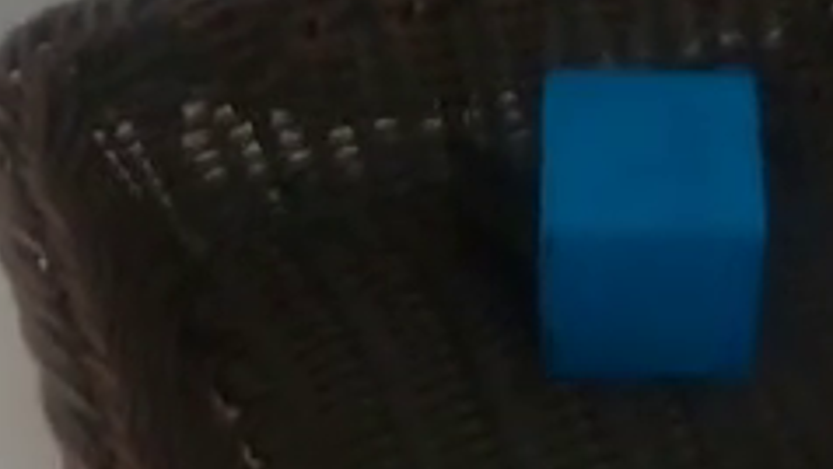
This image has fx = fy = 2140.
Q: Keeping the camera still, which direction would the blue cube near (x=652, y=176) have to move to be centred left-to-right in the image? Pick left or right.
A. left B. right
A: A
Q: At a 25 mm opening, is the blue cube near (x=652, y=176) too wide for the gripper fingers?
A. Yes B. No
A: A
